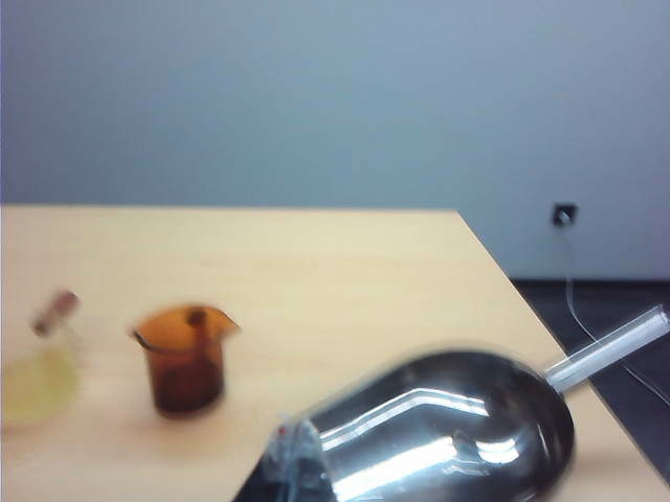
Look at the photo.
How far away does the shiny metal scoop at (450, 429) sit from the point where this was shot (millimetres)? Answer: 283
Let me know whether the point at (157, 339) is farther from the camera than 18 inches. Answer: no
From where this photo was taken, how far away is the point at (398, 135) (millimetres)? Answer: 1775
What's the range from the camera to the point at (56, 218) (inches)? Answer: 26
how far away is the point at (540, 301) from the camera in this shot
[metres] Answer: 2.05
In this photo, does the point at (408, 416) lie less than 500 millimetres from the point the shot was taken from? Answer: yes
